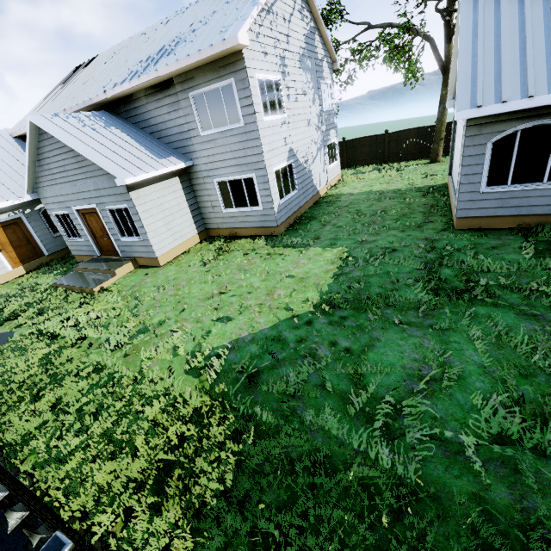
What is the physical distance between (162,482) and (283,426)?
6.36ft

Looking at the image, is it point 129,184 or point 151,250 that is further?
point 151,250

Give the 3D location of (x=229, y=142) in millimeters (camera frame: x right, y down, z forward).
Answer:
(-1698, -4904, 10156)

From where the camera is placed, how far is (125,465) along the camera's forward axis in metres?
4.24

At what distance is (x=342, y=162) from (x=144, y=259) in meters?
17.1

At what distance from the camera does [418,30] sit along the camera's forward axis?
14.9 metres

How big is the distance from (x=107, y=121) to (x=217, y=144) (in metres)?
4.65

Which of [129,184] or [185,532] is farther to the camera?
[129,184]

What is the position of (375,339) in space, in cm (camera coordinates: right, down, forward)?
(193, 123, 530)

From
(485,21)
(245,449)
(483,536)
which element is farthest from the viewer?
(485,21)

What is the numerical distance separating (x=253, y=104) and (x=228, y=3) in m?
4.51

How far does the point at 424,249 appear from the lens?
802cm

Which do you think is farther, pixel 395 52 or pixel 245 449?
pixel 395 52

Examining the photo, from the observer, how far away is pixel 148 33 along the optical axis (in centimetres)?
1322

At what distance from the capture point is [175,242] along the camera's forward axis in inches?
446

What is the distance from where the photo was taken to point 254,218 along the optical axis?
11375 millimetres

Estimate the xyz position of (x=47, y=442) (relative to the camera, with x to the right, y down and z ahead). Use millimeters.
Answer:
(-4029, 2963, 4875)

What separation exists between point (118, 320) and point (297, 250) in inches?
239

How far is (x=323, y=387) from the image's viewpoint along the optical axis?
4719mm

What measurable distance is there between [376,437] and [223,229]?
1037cm

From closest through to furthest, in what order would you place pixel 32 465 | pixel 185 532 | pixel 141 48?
pixel 185 532, pixel 32 465, pixel 141 48

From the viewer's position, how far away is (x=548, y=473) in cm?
322

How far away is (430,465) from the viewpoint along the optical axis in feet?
11.6
